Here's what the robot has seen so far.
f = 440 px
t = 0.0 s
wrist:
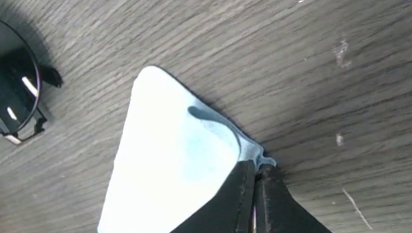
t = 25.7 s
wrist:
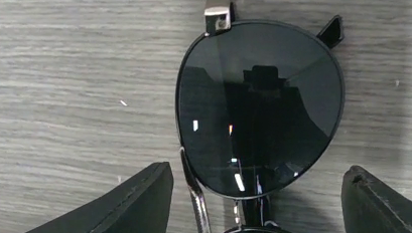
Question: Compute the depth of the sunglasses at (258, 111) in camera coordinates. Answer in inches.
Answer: 5.5 inches

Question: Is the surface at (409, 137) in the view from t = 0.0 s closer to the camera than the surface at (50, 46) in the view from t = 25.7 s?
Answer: yep

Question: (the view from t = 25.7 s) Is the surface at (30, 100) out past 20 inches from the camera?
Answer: nope

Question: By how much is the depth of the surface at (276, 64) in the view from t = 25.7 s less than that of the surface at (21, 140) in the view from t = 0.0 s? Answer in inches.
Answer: 2.8 inches

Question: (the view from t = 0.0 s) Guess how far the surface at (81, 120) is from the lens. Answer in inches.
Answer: 8.1 inches

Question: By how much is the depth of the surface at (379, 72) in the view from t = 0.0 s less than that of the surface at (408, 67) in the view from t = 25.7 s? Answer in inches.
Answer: 1.0 inches

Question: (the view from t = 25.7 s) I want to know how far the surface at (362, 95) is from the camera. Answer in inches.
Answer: 5.6 inches

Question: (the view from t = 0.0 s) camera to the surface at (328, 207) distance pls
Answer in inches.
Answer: 5.4 inches

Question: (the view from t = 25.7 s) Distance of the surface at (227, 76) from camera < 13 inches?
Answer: yep

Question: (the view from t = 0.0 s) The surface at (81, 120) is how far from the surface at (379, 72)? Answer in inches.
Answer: 5.5 inches

